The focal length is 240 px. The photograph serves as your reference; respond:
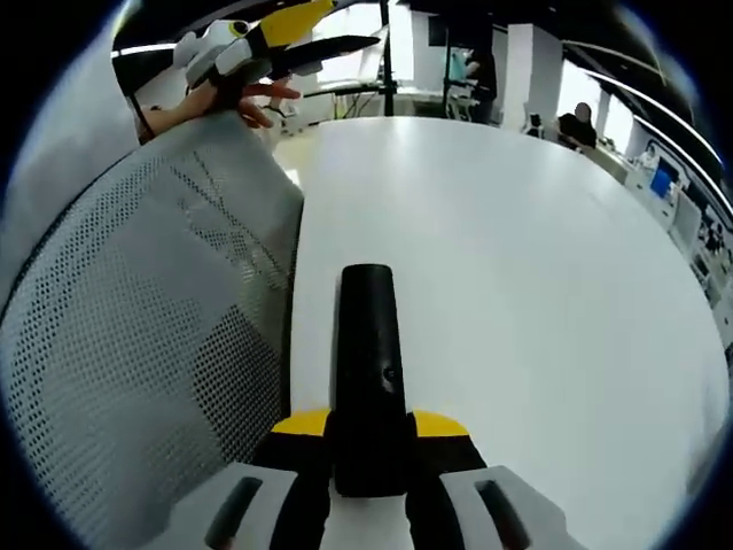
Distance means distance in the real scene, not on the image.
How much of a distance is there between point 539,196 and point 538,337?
0.886ft

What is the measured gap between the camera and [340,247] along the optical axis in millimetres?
221

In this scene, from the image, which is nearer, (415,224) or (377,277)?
(377,277)

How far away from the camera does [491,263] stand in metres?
0.201

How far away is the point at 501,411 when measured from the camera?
0.116 meters

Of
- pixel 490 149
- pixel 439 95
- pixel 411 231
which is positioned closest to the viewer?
pixel 411 231

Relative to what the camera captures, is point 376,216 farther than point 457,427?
Yes

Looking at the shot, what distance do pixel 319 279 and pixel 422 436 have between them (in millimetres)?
146

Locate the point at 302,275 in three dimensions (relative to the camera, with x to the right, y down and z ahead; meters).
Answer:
(-0.054, 0.000, 0.200)

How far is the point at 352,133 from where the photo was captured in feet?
1.662

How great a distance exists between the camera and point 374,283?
5.87 inches

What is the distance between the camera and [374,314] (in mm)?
136

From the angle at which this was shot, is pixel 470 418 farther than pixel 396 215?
No

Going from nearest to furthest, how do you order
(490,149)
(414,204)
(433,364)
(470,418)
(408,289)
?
1. (470,418)
2. (433,364)
3. (408,289)
4. (414,204)
5. (490,149)

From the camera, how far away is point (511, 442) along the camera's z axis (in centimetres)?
10.1

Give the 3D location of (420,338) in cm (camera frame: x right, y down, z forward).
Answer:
(3.6, 4.2, 15.6)

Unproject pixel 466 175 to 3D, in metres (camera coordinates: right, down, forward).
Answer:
(0.153, -0.157, 0.330)

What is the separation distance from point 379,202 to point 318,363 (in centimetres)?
19.4

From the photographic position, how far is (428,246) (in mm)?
218

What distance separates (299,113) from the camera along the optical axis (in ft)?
8.659

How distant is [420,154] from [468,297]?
317mm

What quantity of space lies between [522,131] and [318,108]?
260.1 cm

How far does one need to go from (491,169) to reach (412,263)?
296mm
